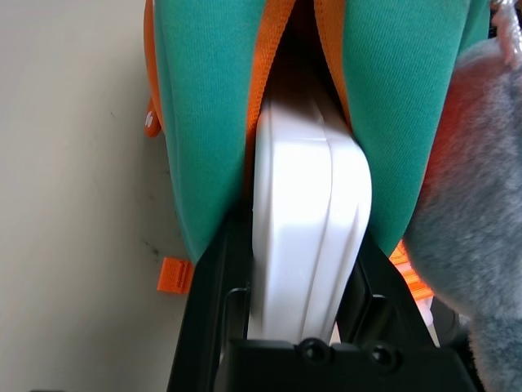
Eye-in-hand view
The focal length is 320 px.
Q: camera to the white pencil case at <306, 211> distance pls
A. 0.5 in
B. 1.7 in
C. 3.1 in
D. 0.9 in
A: C
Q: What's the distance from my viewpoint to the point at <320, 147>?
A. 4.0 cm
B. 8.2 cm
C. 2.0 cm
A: B
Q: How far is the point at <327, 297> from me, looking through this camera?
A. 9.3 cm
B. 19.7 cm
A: A
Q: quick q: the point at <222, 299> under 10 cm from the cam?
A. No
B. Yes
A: B
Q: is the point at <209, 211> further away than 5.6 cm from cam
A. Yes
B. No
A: A
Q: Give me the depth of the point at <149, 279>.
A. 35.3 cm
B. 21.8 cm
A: B
